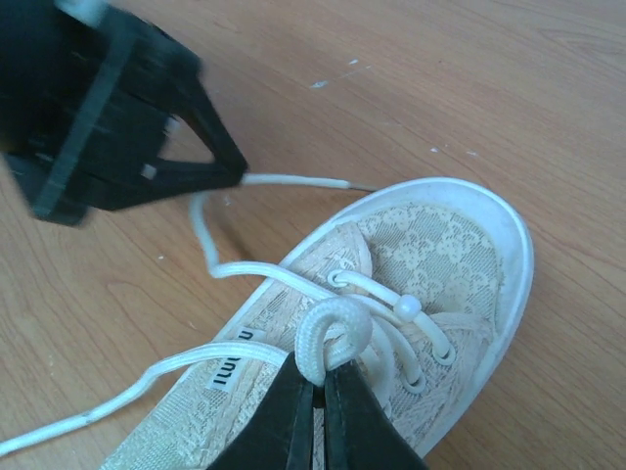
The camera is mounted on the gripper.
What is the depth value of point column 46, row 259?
Roughly 21.1 cm.
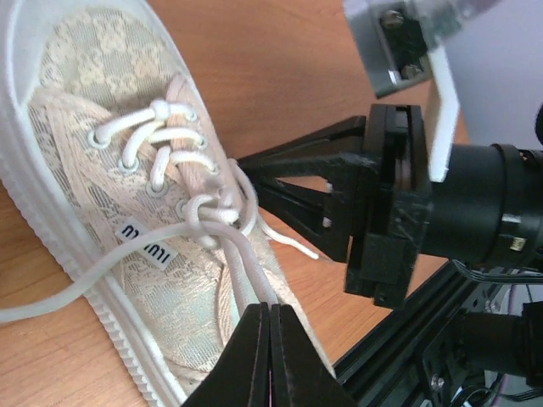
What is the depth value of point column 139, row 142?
Roughly 14.6 cm.
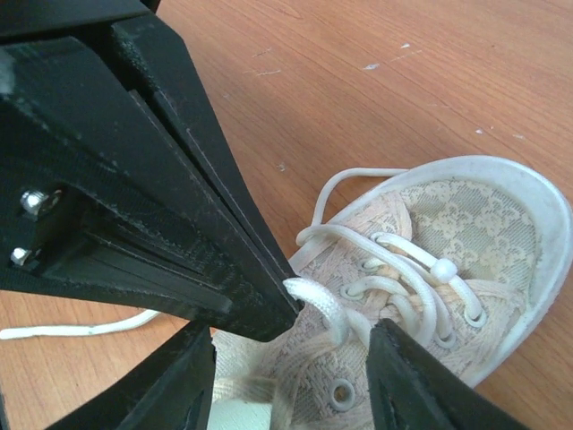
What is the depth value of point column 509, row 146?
Roughly 23.0 cm.
